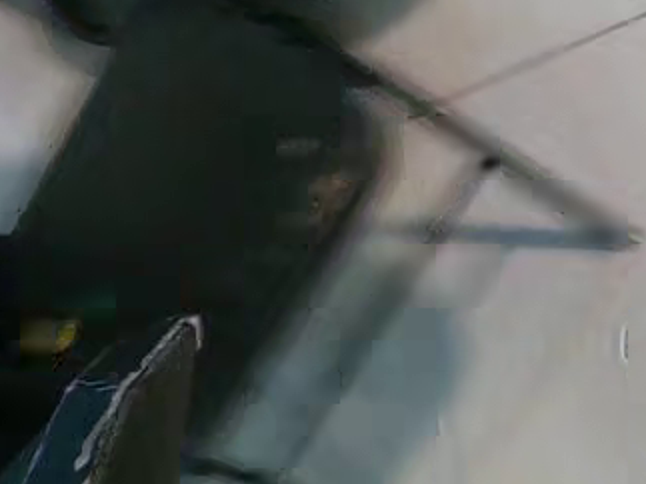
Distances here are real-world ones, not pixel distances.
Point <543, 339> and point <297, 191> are 36 centimeters apart.
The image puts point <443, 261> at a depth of 85 centimeters.
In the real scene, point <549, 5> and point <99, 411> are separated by 84 centimeters, point to point.
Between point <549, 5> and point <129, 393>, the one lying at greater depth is point <549, 5>.
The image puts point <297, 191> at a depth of 52 centimeters.
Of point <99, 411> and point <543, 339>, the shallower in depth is point <99, 411>.
